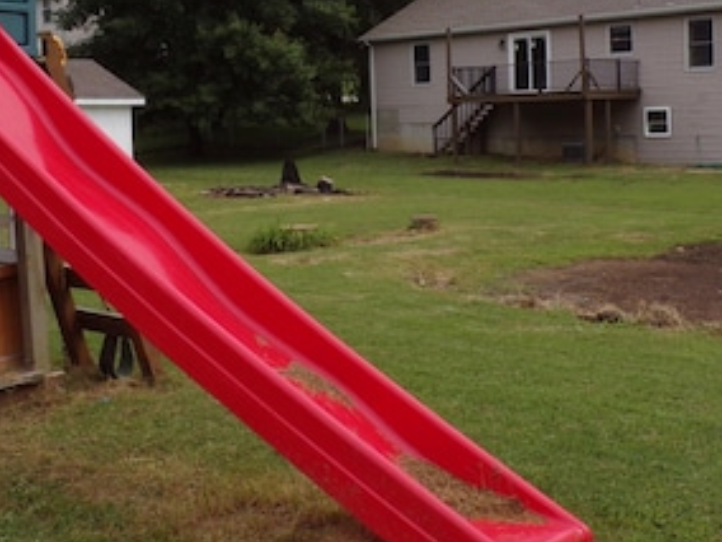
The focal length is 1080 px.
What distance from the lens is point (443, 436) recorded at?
436cm

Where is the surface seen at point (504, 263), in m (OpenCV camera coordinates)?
(1.59, -0.09, 11.95)

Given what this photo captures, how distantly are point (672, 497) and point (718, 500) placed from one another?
0.62 ft

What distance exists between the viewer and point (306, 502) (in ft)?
15.6

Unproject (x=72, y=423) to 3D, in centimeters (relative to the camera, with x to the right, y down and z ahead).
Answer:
(-159, 83, 613)

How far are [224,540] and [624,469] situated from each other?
6.17ft

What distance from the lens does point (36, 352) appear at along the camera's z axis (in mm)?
6761

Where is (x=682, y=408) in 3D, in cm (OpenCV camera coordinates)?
(179, 76, 605)

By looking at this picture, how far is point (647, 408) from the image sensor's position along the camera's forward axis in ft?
19.9

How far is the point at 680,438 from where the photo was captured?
18.1ft

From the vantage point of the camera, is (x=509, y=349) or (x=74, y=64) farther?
(x=74, y=64)

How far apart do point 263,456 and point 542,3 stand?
26535mm

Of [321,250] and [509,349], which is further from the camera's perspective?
[321,250]

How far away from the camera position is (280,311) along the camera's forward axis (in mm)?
4851

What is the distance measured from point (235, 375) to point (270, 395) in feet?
0.57

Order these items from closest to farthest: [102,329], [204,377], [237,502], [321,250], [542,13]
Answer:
[204,377] → [237,502] → [102,329] → [321,250] → [542,13]

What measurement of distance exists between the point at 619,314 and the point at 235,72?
25.6m

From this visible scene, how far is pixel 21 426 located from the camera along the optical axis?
6.12m

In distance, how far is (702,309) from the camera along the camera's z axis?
30.1 ft

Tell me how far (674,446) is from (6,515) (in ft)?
10.2

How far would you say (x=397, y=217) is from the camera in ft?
56.1

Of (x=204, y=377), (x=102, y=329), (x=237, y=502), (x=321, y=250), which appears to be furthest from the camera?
(x=321, y=250)

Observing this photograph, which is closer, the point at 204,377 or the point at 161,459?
the point at 204,377
